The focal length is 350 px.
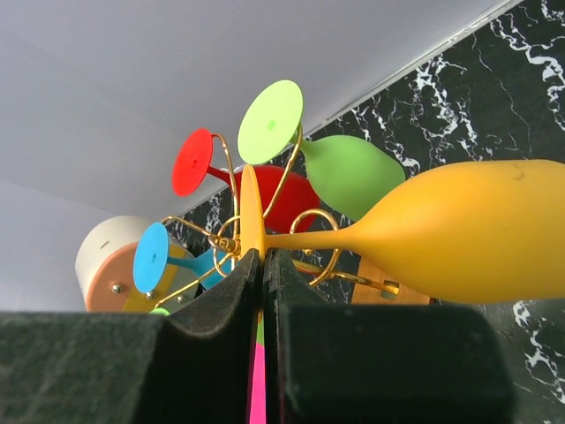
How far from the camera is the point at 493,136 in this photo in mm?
496

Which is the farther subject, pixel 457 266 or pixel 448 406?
pixel 457 266

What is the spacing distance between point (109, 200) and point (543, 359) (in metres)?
0.993

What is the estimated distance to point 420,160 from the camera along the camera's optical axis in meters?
0.564

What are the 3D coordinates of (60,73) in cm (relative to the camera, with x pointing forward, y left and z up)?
(61.5, 39.9, 25.3)

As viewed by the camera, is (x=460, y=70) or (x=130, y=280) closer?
(x=460, y=70)

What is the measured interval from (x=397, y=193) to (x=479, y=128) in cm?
42.6

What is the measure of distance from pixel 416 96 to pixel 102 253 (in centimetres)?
67.5

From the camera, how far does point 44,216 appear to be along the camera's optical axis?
0.877 meters

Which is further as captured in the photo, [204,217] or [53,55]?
[204,217]

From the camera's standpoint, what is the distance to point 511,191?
0.153 m

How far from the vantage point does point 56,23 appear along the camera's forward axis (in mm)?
540

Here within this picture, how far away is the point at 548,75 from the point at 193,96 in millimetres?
586

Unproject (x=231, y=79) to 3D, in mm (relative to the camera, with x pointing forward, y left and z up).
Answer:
(661, 98, 260)

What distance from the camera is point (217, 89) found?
679 mm

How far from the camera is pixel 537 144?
17.98 inches

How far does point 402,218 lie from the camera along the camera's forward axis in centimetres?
16.5

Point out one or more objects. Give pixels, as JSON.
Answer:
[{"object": "yellow wine glass", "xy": [478, 230]}]
